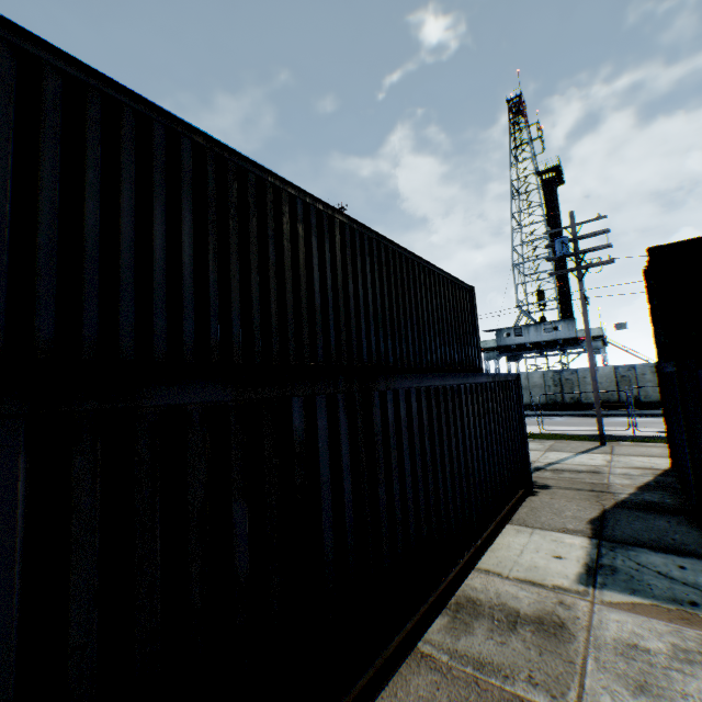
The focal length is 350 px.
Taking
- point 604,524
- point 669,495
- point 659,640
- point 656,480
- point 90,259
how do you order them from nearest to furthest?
1. point 90,259
2. point 659,640
3. point 604,524
4. point 669,495
5. point 656,480

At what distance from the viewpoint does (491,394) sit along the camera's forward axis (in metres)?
7.36

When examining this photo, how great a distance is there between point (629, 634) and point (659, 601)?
94 cm

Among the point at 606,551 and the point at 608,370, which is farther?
the point at 608,370

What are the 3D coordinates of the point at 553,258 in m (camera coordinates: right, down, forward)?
(8.86, -4.06, 15.37)

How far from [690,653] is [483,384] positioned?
425cm

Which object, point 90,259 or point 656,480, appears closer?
point 90,259

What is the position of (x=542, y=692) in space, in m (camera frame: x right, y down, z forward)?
(1.75, 3.12, 3.21)

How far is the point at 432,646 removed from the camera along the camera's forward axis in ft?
12.6

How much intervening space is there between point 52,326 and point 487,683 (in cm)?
506

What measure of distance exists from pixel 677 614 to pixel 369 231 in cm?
704

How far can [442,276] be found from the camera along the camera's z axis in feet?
32.2

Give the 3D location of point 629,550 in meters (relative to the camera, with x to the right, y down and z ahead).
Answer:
(4.50, 3.22, 5.68)

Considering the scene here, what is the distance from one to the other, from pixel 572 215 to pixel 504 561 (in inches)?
589

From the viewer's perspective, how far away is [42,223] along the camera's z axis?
2.90 m

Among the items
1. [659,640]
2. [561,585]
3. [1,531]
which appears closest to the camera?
[1,531]

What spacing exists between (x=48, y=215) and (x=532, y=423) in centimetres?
2599

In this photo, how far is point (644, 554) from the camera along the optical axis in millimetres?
5516

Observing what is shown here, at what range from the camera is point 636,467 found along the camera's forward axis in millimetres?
10500

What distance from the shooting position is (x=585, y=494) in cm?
847

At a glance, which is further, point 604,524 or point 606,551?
point 604,524

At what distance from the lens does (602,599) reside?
4.48m

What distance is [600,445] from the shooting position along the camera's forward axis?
46.0 feet
